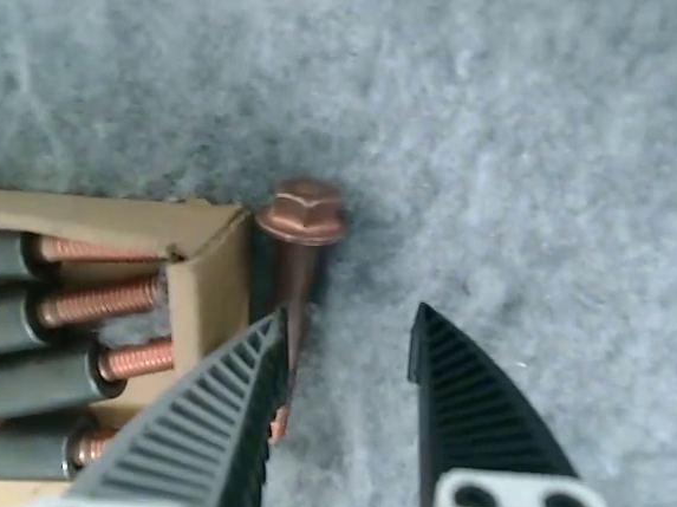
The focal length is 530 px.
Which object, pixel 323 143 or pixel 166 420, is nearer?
pixel 166 420

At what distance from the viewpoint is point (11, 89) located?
12.7 centimetres

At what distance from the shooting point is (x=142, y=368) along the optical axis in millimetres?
136

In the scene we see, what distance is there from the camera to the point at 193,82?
0.122m

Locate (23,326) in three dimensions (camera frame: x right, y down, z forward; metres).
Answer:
(-0.076, 0.018, 0.129)

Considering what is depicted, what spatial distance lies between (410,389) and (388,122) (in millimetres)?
71

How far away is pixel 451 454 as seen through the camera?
0.084m

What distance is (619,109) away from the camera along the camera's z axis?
11.5cm

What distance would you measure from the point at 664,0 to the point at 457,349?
8.1cm

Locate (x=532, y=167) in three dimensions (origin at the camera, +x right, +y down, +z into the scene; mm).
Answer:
(44, -19, 121)

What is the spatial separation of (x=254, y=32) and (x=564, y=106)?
2.71 inches

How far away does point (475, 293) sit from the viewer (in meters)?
0.133

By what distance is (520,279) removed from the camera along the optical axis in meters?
0.131

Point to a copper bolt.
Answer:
[300, 247]

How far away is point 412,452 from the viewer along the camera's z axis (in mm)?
152

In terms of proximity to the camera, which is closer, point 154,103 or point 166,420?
point 166,420

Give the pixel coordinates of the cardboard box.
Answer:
(206, 283)

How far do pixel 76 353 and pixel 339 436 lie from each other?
0.074m
